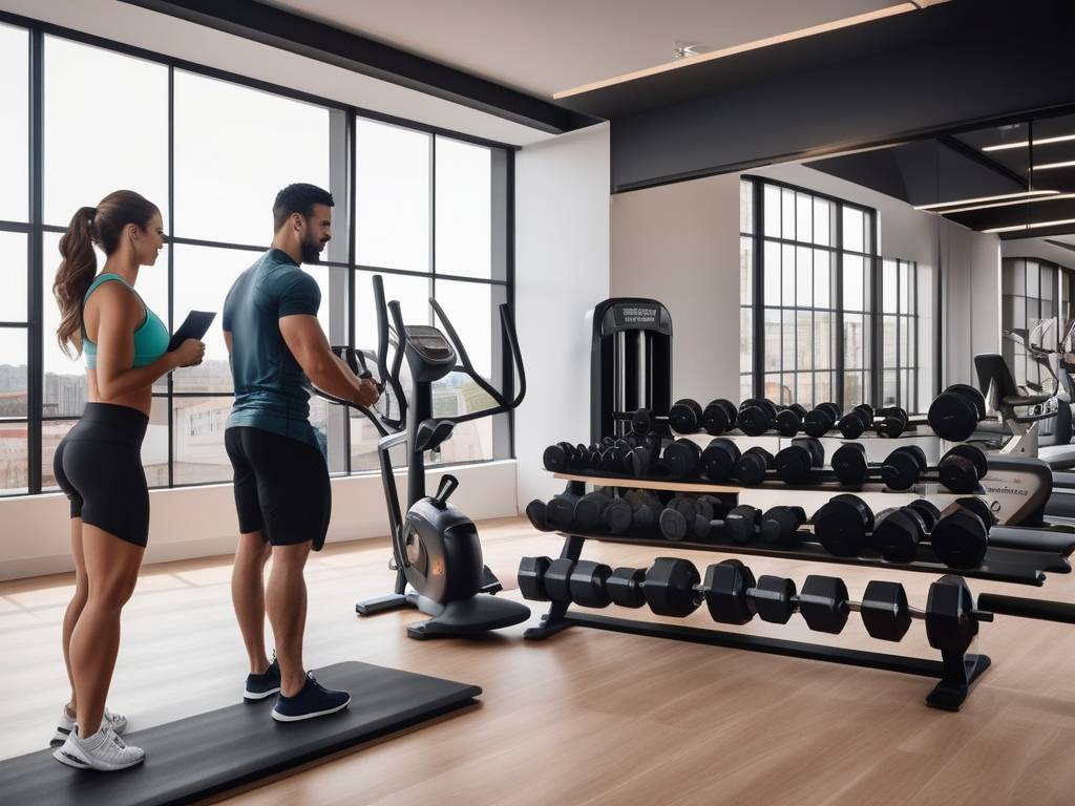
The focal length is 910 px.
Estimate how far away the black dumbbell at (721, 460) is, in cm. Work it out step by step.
Edge pixels: (721, 438), (721, 482)
Actual size ≈ 15.3 cm
Size in pixels = 482 - 438 = 44 px
Distance = focal length · actual size / size in pixels = 910 · 15.3 / 44 = 316.4 cm
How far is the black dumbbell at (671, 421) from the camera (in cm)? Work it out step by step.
Edge pixels: (629, 416), (703, 416)
Actual size ≈ 27.6 cm
Size in pixels = 703 - 629 = 74 px
Distance = focal length · actual size / size in pixels = 910 · 27.6 / 74 = 339.4 cm
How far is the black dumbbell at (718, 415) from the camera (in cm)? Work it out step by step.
Edge pixels: (720, 398), (720, 436)
Actual size ≈ 13.4 cm
Size in pixels = 436 - 398 = 38 px
Distance = focal length · actual size / size in pixels = 910 · 13.4 / 38 = 320.9 cm
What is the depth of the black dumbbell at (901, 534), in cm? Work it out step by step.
Edge pixels: (872, 531), (931, 531)
Actual size ≈ 17.4 cm
Size in pixels = 931 - 872 = 59 px
Distance = focal length · actual size / size in pixels = 910 · 17.4 / 59 = 268.4 cm
